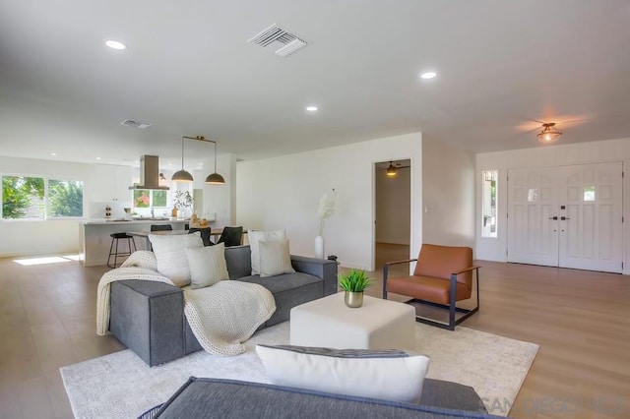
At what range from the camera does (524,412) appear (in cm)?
200

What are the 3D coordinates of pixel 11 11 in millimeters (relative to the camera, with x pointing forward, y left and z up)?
(2197, 2023, 1321)

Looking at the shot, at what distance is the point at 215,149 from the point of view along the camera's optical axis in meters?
7.34

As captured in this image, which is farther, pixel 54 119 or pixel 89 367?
pixel 54 119

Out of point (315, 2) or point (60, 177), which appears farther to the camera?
point (60, 177)

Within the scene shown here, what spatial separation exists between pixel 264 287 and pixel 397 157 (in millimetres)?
3788

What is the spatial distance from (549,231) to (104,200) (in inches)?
451

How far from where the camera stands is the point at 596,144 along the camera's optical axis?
6.45 m

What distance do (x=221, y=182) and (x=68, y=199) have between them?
18.8ft

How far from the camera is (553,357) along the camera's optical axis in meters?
2.71

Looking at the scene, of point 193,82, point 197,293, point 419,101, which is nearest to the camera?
point 197,293

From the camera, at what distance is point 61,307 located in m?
3.98

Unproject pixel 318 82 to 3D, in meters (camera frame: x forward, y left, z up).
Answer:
(3.44, -0.04, 1.33)

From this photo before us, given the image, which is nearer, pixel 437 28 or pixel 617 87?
pixel 437 28

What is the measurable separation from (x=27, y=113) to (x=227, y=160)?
3.75 m

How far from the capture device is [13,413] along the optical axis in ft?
6.39

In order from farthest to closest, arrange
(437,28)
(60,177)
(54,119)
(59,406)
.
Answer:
(60,177), (54,119), (437,28), (59,406)

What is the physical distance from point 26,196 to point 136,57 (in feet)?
27.1

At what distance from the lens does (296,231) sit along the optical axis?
7.77 m

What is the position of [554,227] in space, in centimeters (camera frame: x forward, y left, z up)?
(690, -502, -38)

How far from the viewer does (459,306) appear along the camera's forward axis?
160 inches

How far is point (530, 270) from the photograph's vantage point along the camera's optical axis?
21.1 feet

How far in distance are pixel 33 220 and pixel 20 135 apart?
360cm
